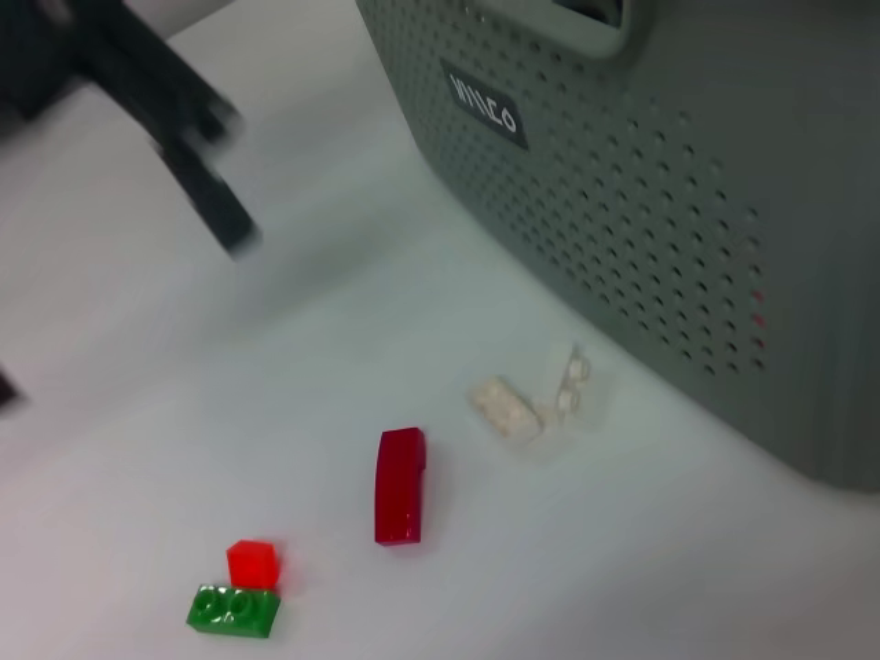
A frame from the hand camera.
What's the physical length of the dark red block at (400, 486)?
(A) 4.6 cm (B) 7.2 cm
(A) 4.6 cm
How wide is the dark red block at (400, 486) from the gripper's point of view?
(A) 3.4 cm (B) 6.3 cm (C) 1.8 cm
(C) 1.8 cm
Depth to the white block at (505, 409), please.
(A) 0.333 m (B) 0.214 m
(A) 0.333 m
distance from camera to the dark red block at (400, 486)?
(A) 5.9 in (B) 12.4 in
(B) 12.4 in
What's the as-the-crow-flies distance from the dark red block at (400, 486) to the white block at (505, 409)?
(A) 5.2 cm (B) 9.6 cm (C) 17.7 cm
(A) 5.2 cm
